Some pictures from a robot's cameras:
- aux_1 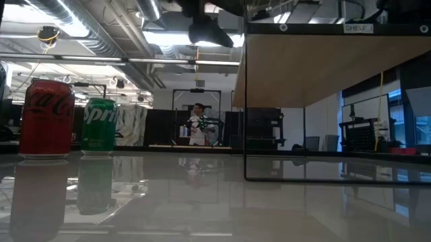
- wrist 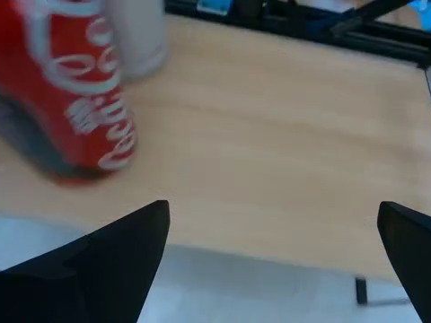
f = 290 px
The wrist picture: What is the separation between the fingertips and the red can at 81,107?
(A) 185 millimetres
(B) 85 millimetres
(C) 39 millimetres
B
